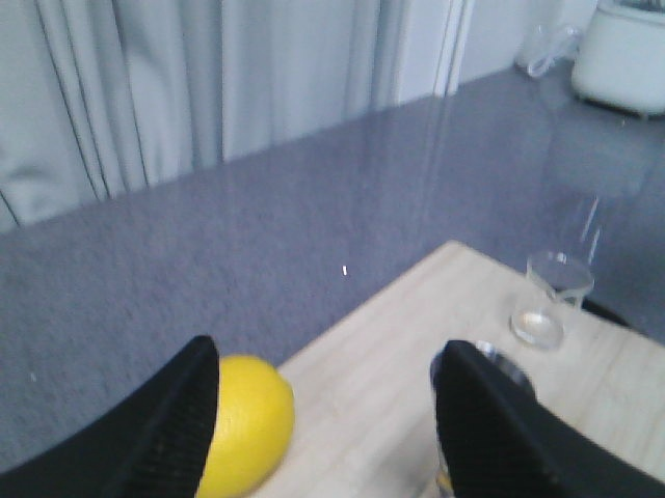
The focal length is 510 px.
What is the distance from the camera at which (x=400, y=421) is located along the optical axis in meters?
0.343

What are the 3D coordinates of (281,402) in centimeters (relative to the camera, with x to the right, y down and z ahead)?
(-2.9, 9.7, 28.8)

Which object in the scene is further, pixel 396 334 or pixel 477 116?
pixel 477 116

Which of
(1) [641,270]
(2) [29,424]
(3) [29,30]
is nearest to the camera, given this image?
(2) [29,424]

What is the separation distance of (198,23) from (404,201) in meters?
0.321

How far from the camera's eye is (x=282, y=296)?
466 millimetres

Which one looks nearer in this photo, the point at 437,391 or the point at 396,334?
the point at 437,391

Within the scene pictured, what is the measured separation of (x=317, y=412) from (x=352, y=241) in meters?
0.242

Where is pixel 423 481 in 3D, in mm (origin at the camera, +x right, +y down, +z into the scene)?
(54, 152, 309)

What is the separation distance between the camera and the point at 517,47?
3.983 ft

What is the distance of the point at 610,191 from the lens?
72.6 cm

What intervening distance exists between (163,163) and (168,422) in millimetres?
583

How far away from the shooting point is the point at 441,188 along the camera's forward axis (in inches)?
26.96

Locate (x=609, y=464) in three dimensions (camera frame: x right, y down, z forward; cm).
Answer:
(3.8, 3.2, 7.0)

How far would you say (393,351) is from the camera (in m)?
0.396

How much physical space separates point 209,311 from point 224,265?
69 millimetres

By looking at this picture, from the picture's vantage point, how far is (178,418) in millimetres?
87

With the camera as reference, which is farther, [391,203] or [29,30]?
[391,203]

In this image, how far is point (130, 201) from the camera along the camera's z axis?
57.9cm

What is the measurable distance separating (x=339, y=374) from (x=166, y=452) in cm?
30.0

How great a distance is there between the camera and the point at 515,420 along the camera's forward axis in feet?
0.268

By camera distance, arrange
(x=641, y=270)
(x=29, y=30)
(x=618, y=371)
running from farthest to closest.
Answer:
(x=641, y=270)
(x=29, y=30)
(x=618, y=371)

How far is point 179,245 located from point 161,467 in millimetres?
460
